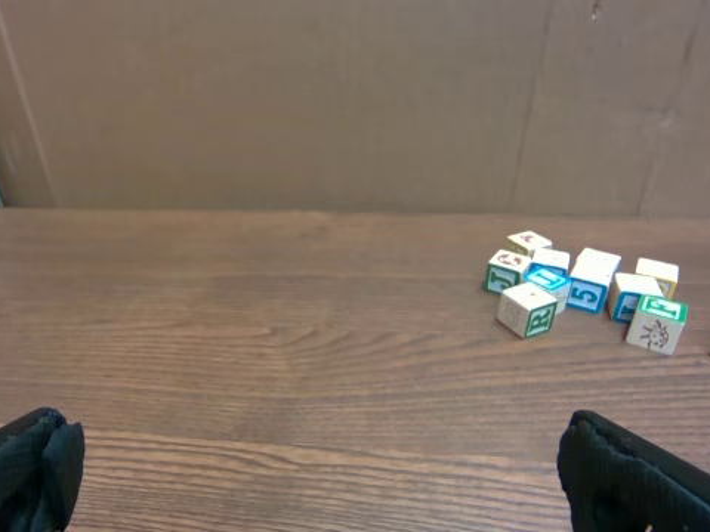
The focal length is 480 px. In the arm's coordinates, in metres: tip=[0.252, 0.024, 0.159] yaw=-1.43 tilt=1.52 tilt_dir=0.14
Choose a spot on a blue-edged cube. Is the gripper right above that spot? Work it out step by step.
Blue-edged cube: pixel (587, 293)
Going straight down, the gripper lands: below the image
Gap right in the image ≈ 0.239 m
Gap up in the image ≈ 0.276 m
Image right, in the arm's axes = (cos(yaw), sin(yaw)) = (cos(-1.43), sin(-1.43)) = (0.140, -0.990)
Image up, in the arm's axes = (-sin(yaw), cos(yaw)) = (0.990, 0.140)
Move = gap right · image right + gap up · image up = 0.239 · (0.140, -0.990) + 0.276 · (0.990, 0.140) = (0.307, -0.198) m
New position = tip + move = (0.252, 0.024) + (0.307, -0.198) = (0.559, -0.174) m
Distance to move = √(0.307² + (-0.198)²) = 0.365 m
Lined up (within 0.02 m)? 0.365 ≥ 0.02, so no
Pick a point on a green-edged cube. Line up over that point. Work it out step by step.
Green-edged cube: pixel (528, 309)
Going straight down, the gripper lands: below the image
Gap right in the image ≈ 0.173 m
Gap up in the image ≈ 0.241 m
Image right, in the arm's axes = (cos(yaw), sin(yaw)) = (cos(-1.43), sin(-1.43)) = (0.140, -0.990)
Image up, in the arm's axes = (-sin(yaw), cos(yaw)) = (0.990, 0.140)
Move = gap right · image right + gap up · image up = 0.173 · (0.140, -0.990) + 0.241 · (0.990, 0.140) = (0.263, -0.138) m
New position = tip + move = (0.252, 0.024) + (0.263, -0.138) = (0.515, -0.114) m
Distance to move = √(0.263² + (-0.138)²) = 0.297 m
Lined up to begin with (within 0.02 m)? 0.297 ≥ 0.02, so no
